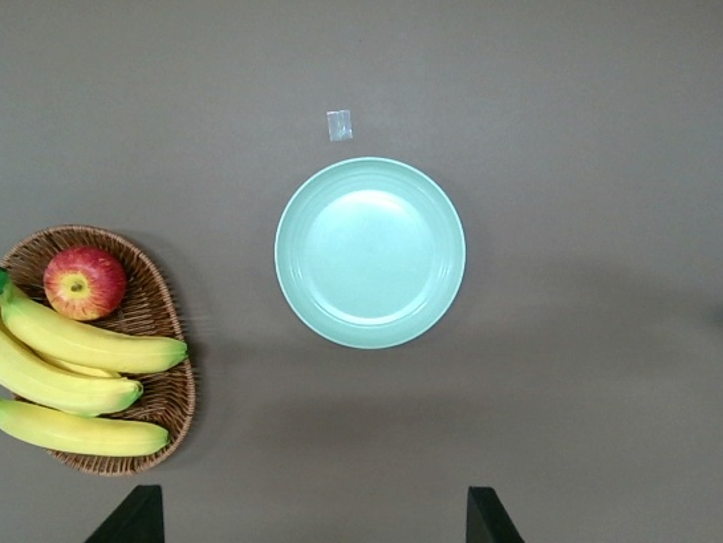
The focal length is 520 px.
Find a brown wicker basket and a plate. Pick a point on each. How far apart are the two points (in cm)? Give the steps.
Brown wicker basket: at (146, 311), depth ≈ 56.2 cm
Plate: at (369, 244), depth ≈ 55.0 cm
Gap in the image plane ≈ 25.4 cm
Depth gap = 56.2 - 55.0 = 1.2 cm
Distance = √(gap in the image plane² + depth gap²) = √(25.4² + 1.2²) = 25.4 cm
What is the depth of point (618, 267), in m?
0.549
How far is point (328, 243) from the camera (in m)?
0.550
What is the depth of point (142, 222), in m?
0.561
